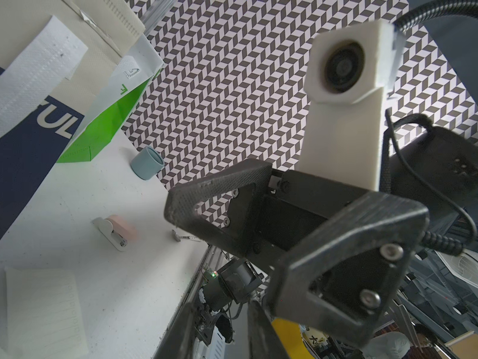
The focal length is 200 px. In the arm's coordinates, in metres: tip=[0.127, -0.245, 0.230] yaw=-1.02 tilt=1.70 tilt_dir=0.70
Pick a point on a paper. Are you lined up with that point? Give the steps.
Paper: pixel (45, 331)
Going straight down, the gripper lands at: (212, 307)
Offset right in the picture ≈ -0.032 m
Offset up in the picture ≈ 0.093 m (measured parallel to the ground, though from here the point appears below the landing spot)
Picture right, in the arm's axes = (cos(yaw), sin(yaw)) = (cos(-1.02), sin(-1.02)) = (0.523, -0.852)
Picture up, in the arm's axes = (-sin(yaw), cos(yaw)) = (0.852, 0.523)
Move = offset right × picture right + offset up × picture up = -0.032 × (0.523, -0.852) + 0.093 × (0.852, 0.523) = (0.062, 0.076) m
New position = tip + move = (0.127, -0.245) + (0.062, 0.076) = (0.189, -0.169) m
Length of the move = √(0.062² + 0.076²) = 0.098 m
Lined up (within 0.02 m)? 0.098 ≥ 0.02, so no
